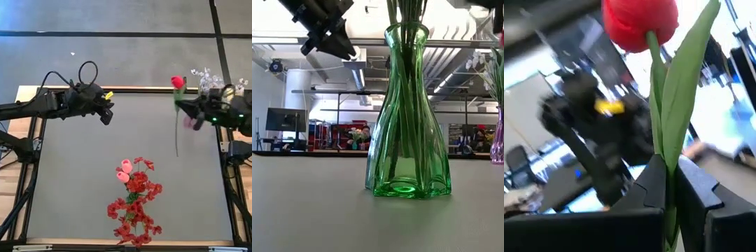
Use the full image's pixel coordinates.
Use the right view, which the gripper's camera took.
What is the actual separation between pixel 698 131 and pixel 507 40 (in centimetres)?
307.4

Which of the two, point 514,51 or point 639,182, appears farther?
point 514,51

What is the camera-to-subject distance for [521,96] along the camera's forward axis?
3141 millimetres

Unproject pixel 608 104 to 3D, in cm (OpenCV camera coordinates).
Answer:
(-3.6, -3.7, 38.5)

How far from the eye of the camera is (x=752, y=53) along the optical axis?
303.0cm

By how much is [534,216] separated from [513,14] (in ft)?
13.366

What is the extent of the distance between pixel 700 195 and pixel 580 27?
157.28 inches

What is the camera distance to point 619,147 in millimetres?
389

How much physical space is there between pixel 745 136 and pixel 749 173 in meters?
2.133

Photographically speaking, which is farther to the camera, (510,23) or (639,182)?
(510,23)

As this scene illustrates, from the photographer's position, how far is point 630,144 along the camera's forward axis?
0.380m

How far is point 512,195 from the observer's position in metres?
2.650

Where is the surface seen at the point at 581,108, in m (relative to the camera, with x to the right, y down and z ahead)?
(-0.080, -0.029, 0.389)

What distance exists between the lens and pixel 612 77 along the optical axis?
1.302 meters

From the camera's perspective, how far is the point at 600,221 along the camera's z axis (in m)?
0.036

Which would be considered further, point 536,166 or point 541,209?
point 536,166

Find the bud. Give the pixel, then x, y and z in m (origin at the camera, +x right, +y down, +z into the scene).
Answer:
(638, 25), at (0.004, -0.048, 0.109)

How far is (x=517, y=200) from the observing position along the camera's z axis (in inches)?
96.05
